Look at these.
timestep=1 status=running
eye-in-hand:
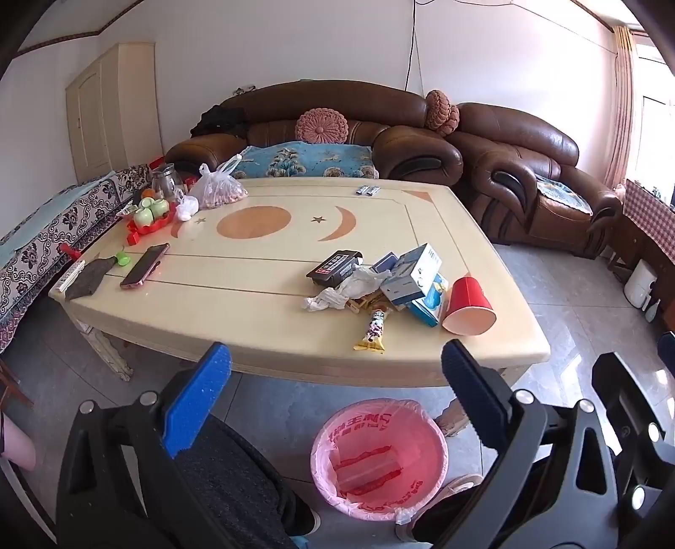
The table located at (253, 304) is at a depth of 434mm.
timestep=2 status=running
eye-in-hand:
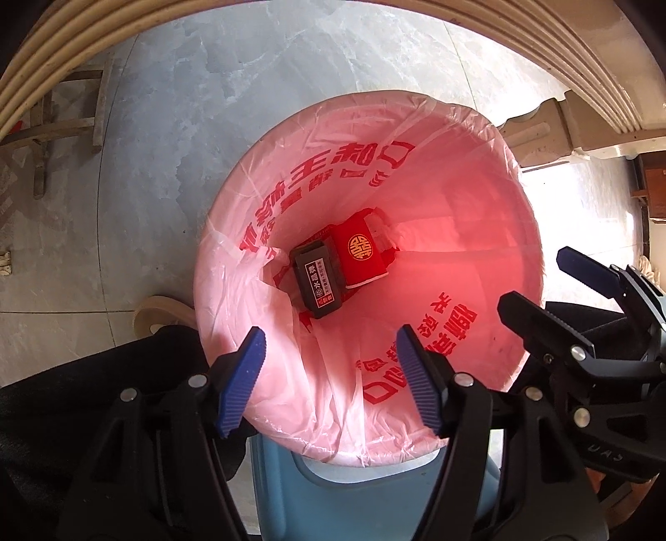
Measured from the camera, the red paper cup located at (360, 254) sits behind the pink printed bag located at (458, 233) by 109mm.
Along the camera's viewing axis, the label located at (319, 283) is 367mm out.
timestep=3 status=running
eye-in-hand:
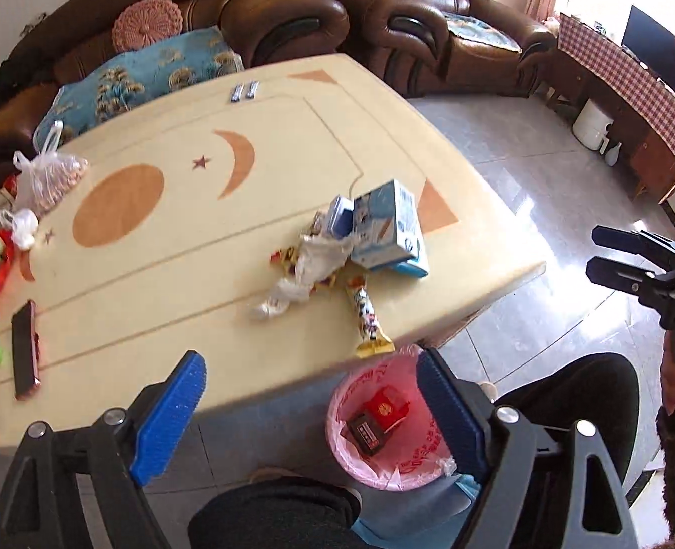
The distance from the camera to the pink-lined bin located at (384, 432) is 680mm.
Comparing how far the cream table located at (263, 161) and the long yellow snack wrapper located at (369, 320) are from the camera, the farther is the cream table.
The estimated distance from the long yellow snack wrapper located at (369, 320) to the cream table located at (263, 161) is 335mm.
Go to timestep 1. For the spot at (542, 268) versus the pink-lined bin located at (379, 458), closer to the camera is the pink-lined bin located at (379, 458).
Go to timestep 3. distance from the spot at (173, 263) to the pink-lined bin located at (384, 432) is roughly 608mm
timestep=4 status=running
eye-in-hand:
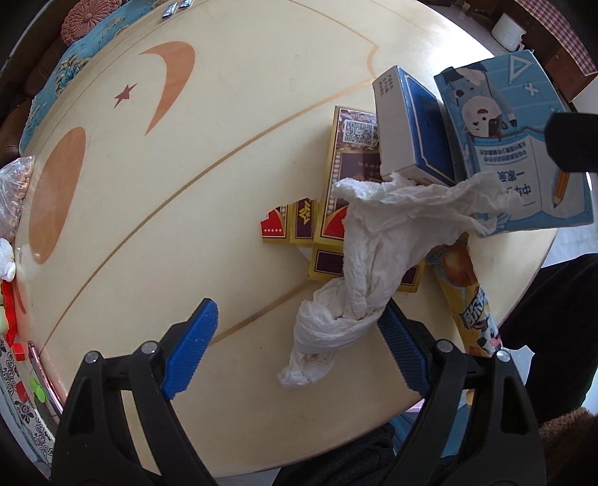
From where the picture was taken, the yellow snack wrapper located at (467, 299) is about 97mm away.
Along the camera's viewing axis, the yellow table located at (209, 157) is 149mm out.
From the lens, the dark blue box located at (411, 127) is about 79mm away.
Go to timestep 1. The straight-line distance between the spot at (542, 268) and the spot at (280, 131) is 2080mm.
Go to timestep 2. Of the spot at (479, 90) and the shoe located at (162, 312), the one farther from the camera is the spot at (479, 90).
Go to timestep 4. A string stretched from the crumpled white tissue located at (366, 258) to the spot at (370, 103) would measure 128mm.
